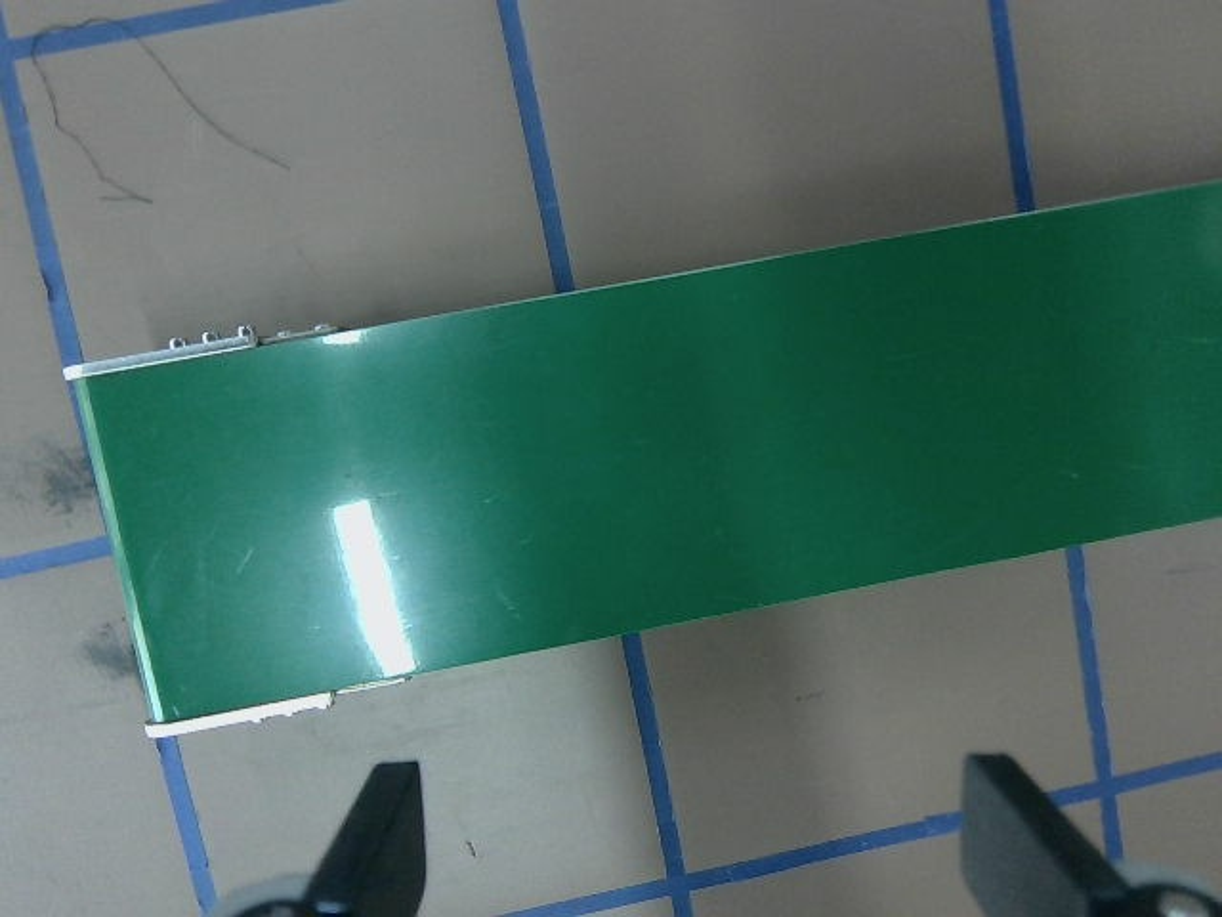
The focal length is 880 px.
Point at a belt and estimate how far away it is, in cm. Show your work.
Position in the image: (667, 497)
Endpoints: (648, 281), (704, 616)
Size in the image = √((704 - 648)² + (616 - 281)²) = 340 px
Actual size ≈ 14.8 cm
Distance = focal length · actual size / size in the image = 880 · 14.8 / 340 = 38.3 cm
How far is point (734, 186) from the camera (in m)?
0.45
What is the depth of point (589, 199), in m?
0.44
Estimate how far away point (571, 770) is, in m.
0.46
